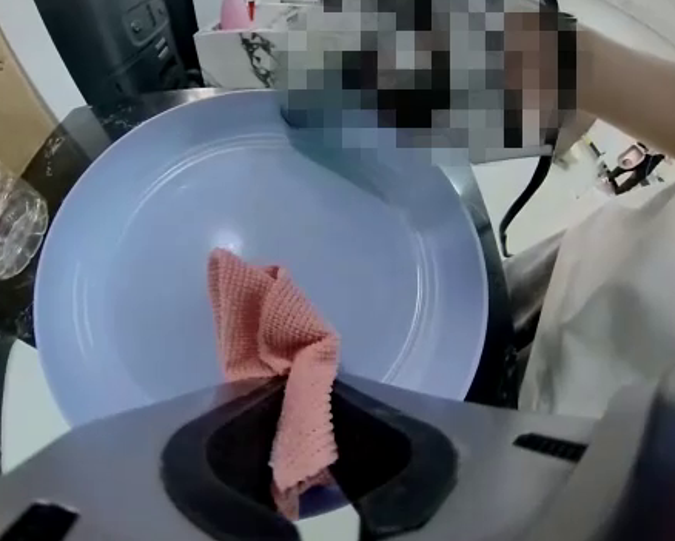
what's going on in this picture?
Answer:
a gripper's dark-tipped jaws are at a crumpled pink textured cloth over a big round bluish-purple dish, with a person's arm and a pixelated area near the top.
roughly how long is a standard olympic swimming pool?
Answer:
50 metres
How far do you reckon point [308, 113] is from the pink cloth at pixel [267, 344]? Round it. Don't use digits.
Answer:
fifteen centimetres
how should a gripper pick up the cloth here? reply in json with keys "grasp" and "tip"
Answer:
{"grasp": "pinch a raised fold between the jaws", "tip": "close firmly and lift slowly so the soft fabric doesn't slip out"}
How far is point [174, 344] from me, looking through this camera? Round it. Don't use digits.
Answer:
eleven centimetres
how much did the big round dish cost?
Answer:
i can't tell its price from a photo.
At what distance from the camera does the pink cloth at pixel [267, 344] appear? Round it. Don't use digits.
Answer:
ten centimetres
